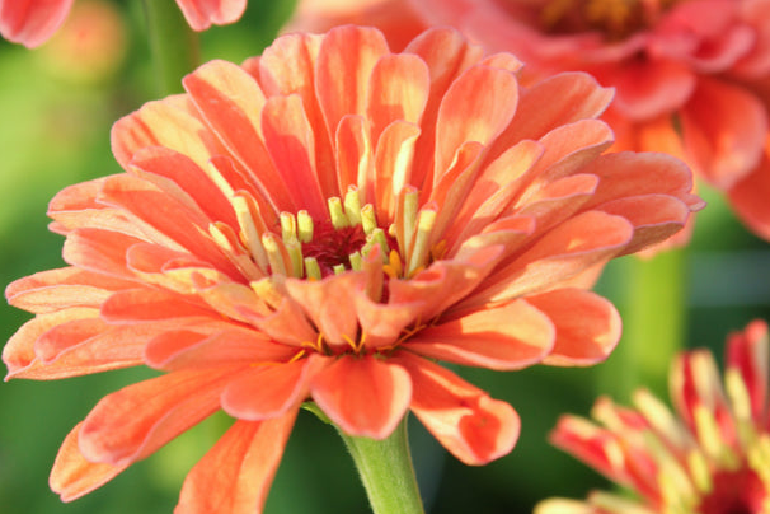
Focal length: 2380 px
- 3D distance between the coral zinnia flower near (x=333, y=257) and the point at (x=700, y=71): 8.8 cm
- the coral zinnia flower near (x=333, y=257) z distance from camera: 28.4 cm
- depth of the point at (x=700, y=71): 35.0 cm
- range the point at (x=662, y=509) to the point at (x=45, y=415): 19.0 cm
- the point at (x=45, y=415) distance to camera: 47.1 cm
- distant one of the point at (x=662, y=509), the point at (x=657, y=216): the point at (x=662, y=509)
